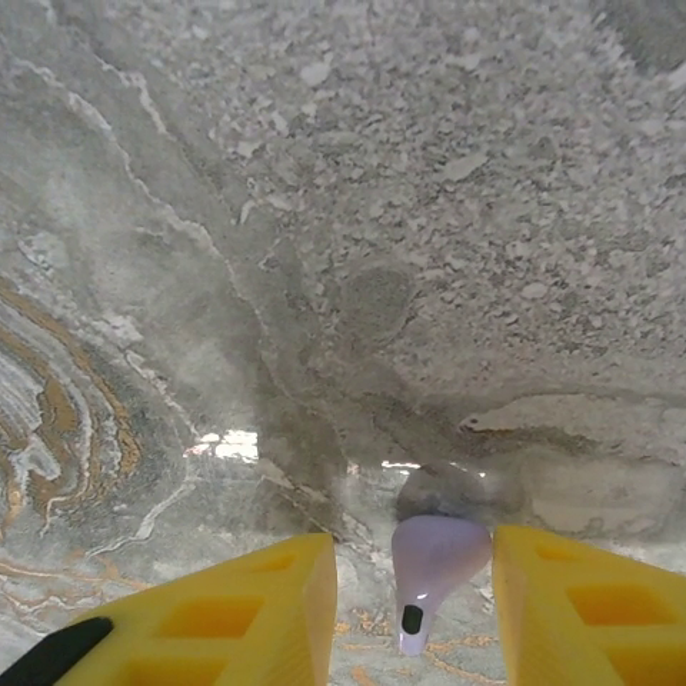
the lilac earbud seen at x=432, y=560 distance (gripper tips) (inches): 0.2
